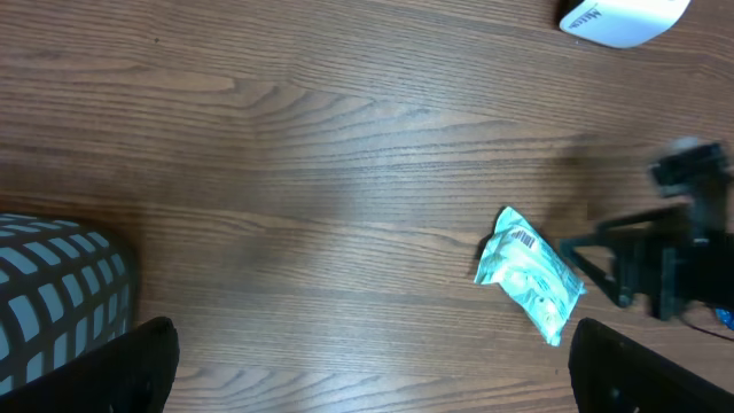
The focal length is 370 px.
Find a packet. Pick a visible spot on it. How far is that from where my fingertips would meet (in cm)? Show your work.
Where the fingertips would meet: pixel (365, 339), depth: about 9.5 cm
Packet: pixel (521, 264), depth: about 37.5 cm
Ahead = object depth - fingertip depth = 37.5 - 9.5 = 28.0 cm
Right of the fingertips: about 15.4 cm
Down from the fingertips: about 2.4 cm
Straight-line distance = sqrt(ahead^2 + right^2 + down^2) = sqrt(28.0^2 + 15.4^2 + 2.4^2) = 32.0 cm
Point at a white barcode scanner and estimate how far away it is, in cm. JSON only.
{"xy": [617, 23], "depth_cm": 34.1}
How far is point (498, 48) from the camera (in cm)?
37.2
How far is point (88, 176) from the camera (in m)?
0.336
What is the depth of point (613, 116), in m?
0.398
